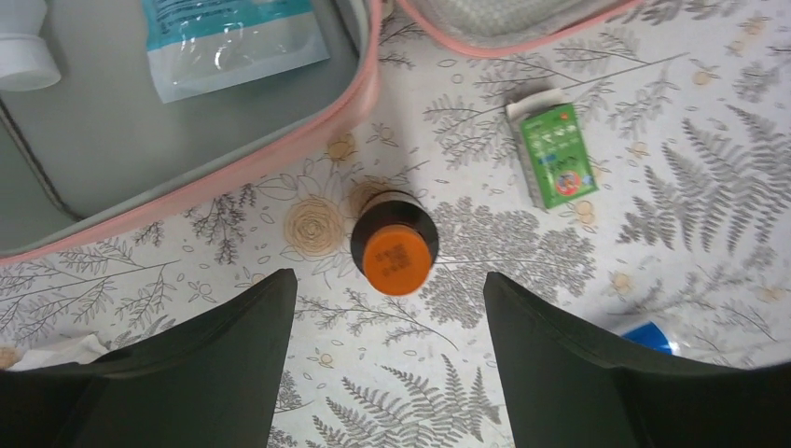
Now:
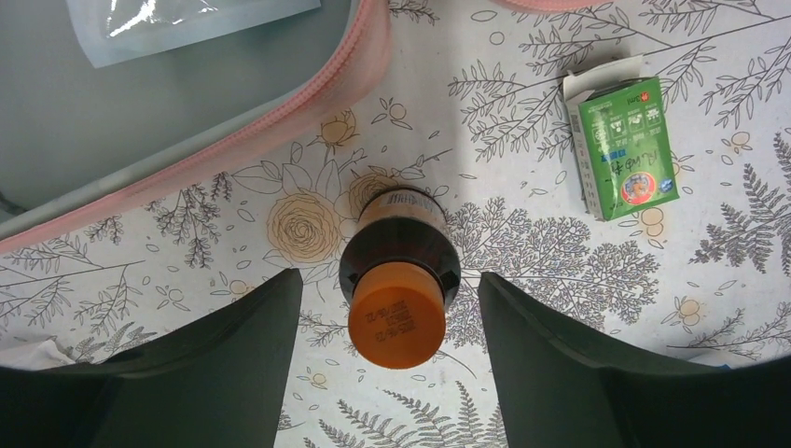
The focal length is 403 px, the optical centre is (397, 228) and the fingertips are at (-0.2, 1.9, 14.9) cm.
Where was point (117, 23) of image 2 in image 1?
[184, 71]
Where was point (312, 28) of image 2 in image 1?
[321, 74]
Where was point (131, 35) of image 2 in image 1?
[192, 79]
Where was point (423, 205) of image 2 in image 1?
[409, 199]
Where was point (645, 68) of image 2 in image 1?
[566, 97]
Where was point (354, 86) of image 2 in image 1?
[357, 113]
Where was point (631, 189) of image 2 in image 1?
[562, 183]
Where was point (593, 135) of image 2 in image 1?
[531, 145]
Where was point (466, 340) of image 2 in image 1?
[448, 317]
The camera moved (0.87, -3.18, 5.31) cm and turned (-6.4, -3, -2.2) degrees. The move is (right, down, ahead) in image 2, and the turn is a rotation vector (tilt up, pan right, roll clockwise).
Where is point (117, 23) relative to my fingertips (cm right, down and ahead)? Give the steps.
Same point in image 1: (184, 71)
Lens distortion: small
Without the rotation = (184, 71) rotated by (6.4, 3, 2.2) degrees = (207, 13)
Shift in x = 207 - 117 = 90 px
Pixels from centre = 207 - 397 = -190 px
Depth = (focal length * move right - pixels from centre * move ahead) / shift = (403 * 0.87 - (-190) * 5.31) / 90 = (350.61 - (-1008.9)) / 90 = 1359.51 / 90 = 15.1 cm
Right of the camera ~ -10.7 cm
Down from the camera ~ -7.8 cm
From the fingertips = (right, down, depth) - fingertips = (-10.7, -7.8, 15.1) - (-0.2, 1.9, 14.9) = (-10.5, -9.7, 0.2) cm
Between the fingers? no
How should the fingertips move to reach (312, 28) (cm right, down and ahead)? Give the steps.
Same point in image 1: (321, 74)
Lens distortion: small
Without the rotation = (321, 74) rotated by (6.4, 3, 2.2) degrees = (346, 19)
Shift in x = 346 - 312 = 34 px
Pixels from centre = 346 - 397 = -51 px
Depth = (focal length * move right - pixels from centre * move ahead) / shift = (403 * 0.87 - (-51) * 5.31) / 34 = (350.61 - (-270.81)) / 34 = 621.42 / 34 = 18.3 cm
Right of the camera = (x - centre x) * depth / focal length = (312 - 397) * 18.3 / 403 = -3.9 cm
Down from the camera = (y - centre y) * depth / focal length = (28 - 228) * 18.3 / 403 = -9.1 cm
From the fingertips = (right, down, depth) - fingertips = (-3.9, -9.1, 18.3) - (-0.2, 1.9, 14.9) = (-3.7, -11.0, 3.4) cm
Between the fingers? no
